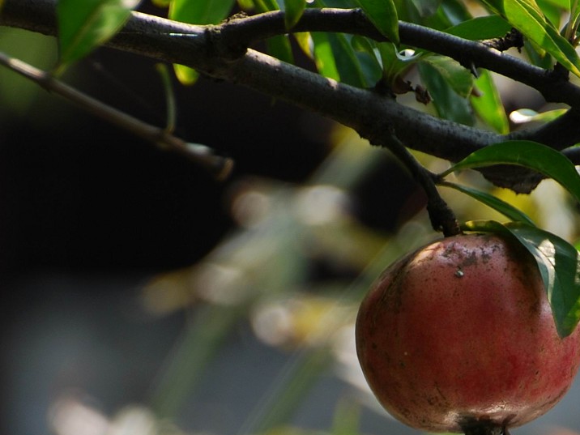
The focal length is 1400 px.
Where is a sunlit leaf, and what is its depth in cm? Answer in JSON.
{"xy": [551, 268], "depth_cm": 44.7}
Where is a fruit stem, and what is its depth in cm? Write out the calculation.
Pixel: (428, 185)
Edge pixels: (390, 133), (456, 235)
Size in the image = √((456 - 390)² + (235 - 133)²) = 121 px
Actual size ≈ 4.1 cm
Depth = focal length × actual size / size in the image = 1400 × 4.1 / 121 = 47.4 cm
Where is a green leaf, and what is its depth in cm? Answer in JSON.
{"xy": [532, 162], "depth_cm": 45.5}
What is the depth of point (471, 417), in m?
0.473
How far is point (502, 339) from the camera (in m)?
0.460
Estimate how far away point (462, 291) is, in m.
0.462
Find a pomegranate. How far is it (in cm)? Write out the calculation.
Pixel: (466, 340)
Edge pixels: (378, 279), (555, 403)
Size in the image = √((555 - 378)² + (403 - 279)²) = 216 px
Actual size ≈ 7.2 cm
Depth = focal length × actual size / size in the image = 1400 × 7.2 / 216 = 46.7 cm
